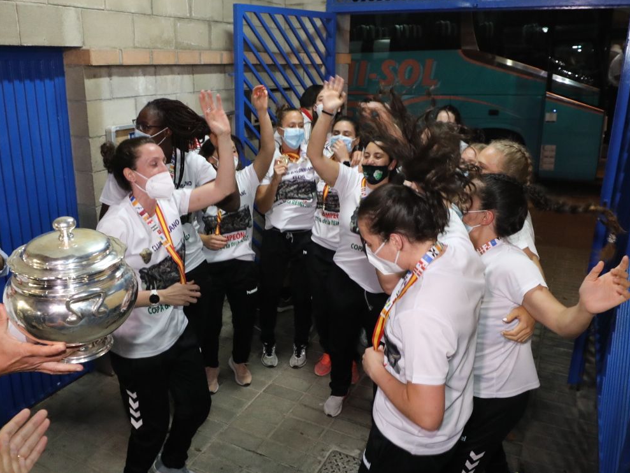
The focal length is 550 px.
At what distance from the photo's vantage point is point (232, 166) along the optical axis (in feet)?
9.42

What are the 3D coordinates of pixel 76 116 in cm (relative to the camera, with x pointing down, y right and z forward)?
(-86, -172, 381)

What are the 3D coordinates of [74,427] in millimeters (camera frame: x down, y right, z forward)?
(1259, -1593, 3513)

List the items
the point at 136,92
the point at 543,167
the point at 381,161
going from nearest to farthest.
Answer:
the point at 381,161 → the point at 136,92 → the point at 543,167

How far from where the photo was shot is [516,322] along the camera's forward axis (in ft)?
7.63

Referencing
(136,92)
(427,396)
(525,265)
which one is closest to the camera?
(427,396)

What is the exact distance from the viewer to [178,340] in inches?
105

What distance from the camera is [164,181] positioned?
2.56 metres

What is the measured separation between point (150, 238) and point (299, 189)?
177 cm

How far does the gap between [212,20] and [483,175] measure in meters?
3.55

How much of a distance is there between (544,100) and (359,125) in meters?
5.57

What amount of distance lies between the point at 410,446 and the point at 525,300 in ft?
2.53

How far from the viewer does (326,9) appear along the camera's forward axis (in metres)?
6.22

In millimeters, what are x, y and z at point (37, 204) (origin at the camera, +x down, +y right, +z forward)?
(-219, -1933, 3679)

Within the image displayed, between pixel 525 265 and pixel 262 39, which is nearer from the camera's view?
pixel 525 265

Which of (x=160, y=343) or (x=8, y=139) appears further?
(x=8, y=139)

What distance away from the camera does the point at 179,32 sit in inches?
183

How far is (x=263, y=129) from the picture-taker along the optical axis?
364 cm

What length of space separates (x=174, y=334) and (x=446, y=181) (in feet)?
4.73

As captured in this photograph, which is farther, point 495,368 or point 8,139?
point 8,139

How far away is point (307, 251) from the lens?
4031 mm

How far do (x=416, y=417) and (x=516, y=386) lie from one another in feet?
2.69

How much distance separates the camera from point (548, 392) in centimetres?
411
